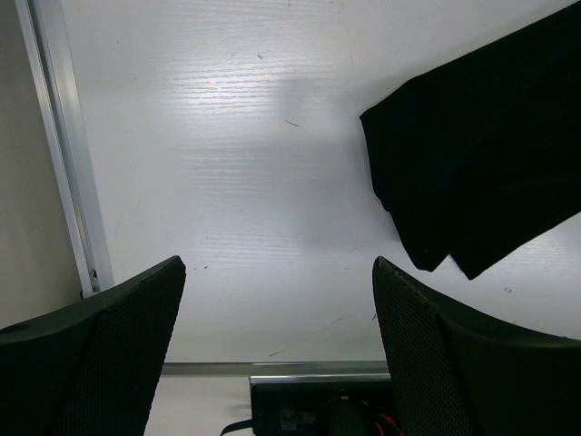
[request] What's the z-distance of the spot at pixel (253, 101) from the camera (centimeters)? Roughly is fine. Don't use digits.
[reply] twenty-nine centimetres
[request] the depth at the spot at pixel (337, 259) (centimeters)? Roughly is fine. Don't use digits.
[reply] thirty-four centimetres
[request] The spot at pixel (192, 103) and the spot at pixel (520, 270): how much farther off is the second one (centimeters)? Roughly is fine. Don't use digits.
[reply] five centimetres
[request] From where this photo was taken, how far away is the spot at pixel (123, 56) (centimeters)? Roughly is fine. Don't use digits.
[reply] twenty-eight centimetres
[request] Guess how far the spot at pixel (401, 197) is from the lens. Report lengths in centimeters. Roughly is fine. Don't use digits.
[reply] thirty-one centimetres
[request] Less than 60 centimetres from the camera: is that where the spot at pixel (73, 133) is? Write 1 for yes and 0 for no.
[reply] 1
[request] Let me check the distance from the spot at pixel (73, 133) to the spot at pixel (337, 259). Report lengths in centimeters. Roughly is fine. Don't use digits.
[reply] twenty-six centimetres
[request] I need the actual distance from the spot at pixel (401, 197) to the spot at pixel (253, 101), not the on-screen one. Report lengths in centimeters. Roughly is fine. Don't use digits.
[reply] fifteen centimetres
